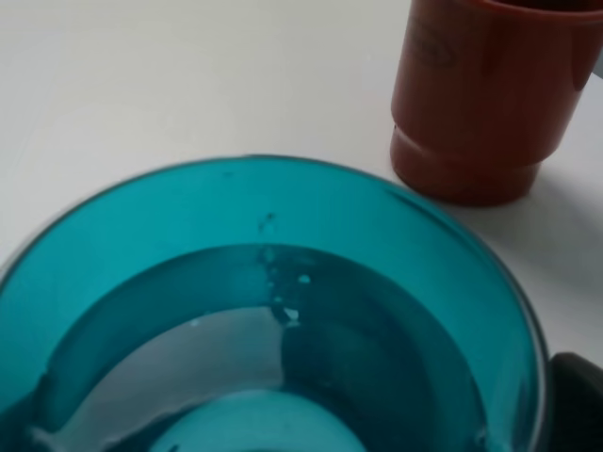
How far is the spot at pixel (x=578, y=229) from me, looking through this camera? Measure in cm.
Around 24.4 cm.
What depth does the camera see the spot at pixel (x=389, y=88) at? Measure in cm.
Roughly 33.0 cm.
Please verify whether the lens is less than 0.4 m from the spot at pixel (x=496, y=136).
yes
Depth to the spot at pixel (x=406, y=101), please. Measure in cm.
The spot at pixel (x=406, y=101) sits about 24.3 cm away.
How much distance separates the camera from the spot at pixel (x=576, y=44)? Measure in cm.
20.5 cm from the camera.
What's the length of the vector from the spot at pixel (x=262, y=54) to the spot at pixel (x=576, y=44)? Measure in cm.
Around 19.6 cm.
